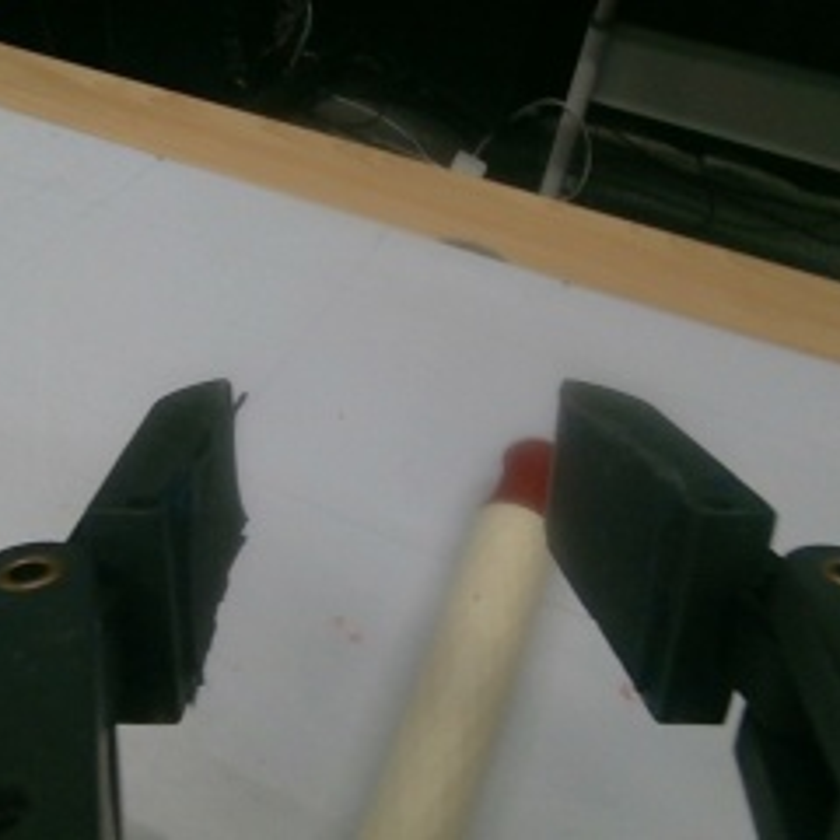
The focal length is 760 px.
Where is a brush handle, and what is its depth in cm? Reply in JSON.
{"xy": [470, 645], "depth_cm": 18.1}
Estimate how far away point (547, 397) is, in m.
0.269
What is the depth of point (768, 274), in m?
0.362
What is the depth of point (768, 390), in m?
0.278
